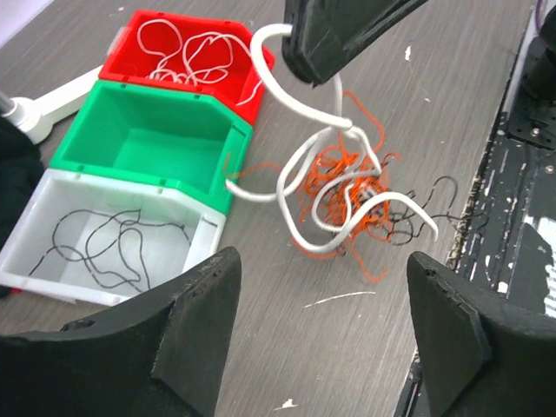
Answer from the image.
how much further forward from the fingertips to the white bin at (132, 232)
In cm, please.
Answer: 17.8
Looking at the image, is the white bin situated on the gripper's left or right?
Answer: left
